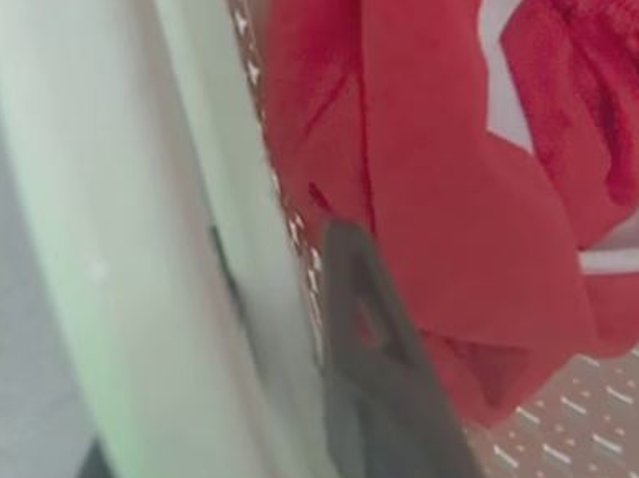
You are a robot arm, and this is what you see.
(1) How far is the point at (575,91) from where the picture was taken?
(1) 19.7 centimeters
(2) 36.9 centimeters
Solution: 1
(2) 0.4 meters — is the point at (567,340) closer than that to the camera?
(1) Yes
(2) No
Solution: 1
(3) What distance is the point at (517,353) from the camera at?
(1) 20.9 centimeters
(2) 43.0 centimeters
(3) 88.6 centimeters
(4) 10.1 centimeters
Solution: 1
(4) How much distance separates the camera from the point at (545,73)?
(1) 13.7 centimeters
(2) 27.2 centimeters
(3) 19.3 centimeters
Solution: 3
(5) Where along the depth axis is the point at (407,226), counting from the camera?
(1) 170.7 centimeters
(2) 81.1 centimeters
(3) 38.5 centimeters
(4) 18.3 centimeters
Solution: 4
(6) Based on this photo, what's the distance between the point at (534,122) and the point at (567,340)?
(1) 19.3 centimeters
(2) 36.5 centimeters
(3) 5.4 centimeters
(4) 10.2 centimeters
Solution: 3
